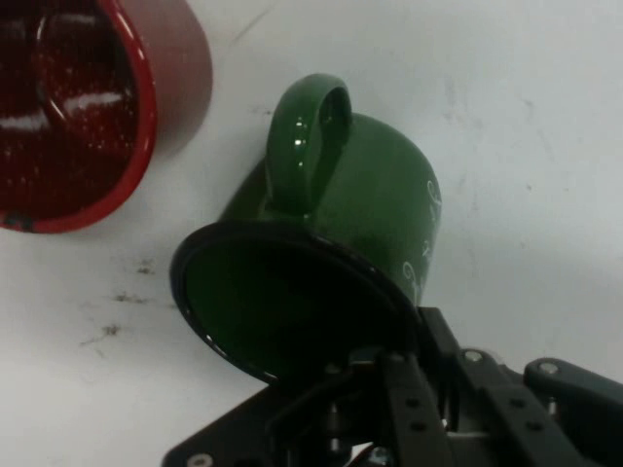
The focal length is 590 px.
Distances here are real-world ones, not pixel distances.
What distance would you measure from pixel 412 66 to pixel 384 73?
0.012 m

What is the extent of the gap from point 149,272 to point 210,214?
49 millimetres

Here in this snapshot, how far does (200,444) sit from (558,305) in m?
0.228

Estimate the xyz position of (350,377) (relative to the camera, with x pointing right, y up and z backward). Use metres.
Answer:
(0.009, -0.034, -0.138)

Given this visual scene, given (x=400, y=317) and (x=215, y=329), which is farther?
(x=215, y=329)

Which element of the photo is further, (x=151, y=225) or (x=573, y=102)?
(x=151, y=225)

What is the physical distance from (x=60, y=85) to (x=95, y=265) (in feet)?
0.307

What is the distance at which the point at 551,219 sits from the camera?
27.3cm

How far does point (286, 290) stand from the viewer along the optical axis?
0.216 meters

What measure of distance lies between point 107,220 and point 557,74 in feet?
0.733

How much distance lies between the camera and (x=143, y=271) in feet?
1.023

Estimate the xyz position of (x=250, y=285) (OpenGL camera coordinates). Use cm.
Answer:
(-2.2, -1.9, -21.1)

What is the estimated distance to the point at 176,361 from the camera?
0.329m

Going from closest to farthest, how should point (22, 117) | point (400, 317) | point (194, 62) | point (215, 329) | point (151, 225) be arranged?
1. point (400, 317)
2. point (215, 329)
3. point (194, 62)
4. point (22, 117)
5. point (151, 225)

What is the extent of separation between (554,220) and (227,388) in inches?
7.63

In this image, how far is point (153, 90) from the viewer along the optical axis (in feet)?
0.634

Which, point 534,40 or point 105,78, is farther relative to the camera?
point 105,78

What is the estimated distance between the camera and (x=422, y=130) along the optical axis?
267 millimetres

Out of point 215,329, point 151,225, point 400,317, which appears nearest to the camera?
point 400,317

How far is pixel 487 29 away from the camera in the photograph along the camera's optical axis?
0.248 meters

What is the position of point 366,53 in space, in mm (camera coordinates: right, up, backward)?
(24, 78, -258)

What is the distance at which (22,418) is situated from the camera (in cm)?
35.7

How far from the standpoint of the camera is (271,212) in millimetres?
152
